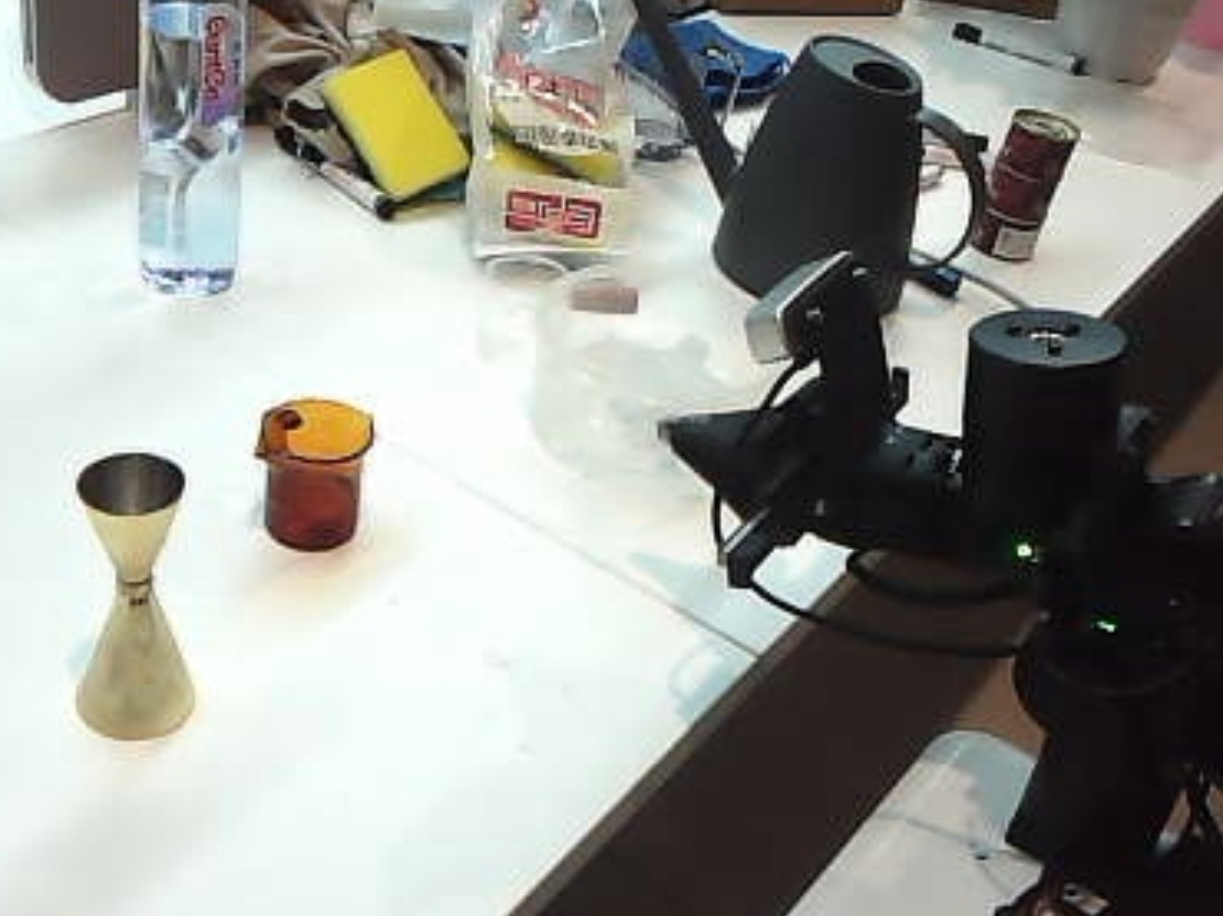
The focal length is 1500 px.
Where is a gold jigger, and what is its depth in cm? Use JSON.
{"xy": [133, 692], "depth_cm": 66.4}
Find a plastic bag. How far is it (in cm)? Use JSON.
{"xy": [553, 124], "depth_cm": 108.6}
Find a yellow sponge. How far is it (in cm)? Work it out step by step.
Pixel: (391, 120)
Edge pixels: (358, 64), (433, 185)
Span in the image = sqrt((433 - 358)**2 + (185 - 64)**2) = 142 px
Actual span ~ 10.5 cm
Depth = focal length * actual span / span in the image = 1500 * 10.5 / 142 = 110.9 cm
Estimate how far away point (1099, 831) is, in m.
0.654
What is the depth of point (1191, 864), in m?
0.690
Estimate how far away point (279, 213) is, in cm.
110.0
